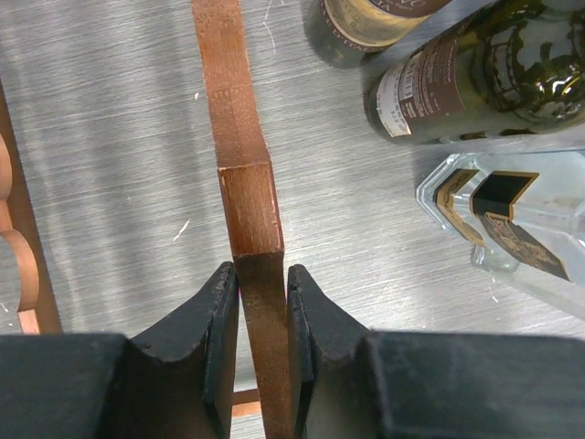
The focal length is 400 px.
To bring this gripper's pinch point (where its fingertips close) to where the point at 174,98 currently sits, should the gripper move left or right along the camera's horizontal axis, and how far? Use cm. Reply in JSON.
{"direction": "left", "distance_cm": 9.4}

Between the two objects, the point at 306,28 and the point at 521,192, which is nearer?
the point at 521,192

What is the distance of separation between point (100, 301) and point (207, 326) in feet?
1.10

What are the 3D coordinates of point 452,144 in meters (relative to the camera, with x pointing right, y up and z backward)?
(0.150, 0.070, -0.384)

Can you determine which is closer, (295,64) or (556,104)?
(556,104)

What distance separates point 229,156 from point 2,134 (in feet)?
1.02

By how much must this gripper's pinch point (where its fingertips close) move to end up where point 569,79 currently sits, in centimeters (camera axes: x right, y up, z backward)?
(13.2, 7.9, -2.9)

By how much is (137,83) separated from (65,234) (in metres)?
0.15

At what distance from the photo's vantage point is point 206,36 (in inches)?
4.71

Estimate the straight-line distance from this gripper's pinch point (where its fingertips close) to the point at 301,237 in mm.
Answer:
233

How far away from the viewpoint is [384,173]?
381 mm

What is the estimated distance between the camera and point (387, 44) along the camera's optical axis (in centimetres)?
26.9

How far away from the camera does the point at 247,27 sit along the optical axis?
346 mm

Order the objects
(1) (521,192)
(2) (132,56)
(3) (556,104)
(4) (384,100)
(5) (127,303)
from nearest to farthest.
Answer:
1. (3) (556,104)
2. (1) (521,192)
3. (4) (384,100)
4. (2) (132,56)
5. (5) (127,303)

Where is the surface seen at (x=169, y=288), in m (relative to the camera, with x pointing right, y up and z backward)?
(-0.119, -0.067, -0.374)

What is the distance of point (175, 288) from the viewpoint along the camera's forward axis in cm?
37.5

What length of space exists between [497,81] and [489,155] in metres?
0.14

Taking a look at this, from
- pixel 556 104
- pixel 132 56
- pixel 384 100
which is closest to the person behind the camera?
pixel 556 104

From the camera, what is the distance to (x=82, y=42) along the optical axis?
1.089ft

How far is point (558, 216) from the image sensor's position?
21.6 cm

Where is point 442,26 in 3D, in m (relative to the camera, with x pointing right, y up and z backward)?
(0.135, 0.175, -0.365)

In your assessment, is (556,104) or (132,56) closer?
(556,104)

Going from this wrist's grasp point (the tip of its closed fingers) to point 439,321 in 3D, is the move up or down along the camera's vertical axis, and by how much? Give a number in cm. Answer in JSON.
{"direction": "down", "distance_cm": 8.5}

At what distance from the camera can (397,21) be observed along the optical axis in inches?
8.76

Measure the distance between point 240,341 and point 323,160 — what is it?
19.4 cm

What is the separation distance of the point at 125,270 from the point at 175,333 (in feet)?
1.05

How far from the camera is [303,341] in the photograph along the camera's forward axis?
7.5 centimetres
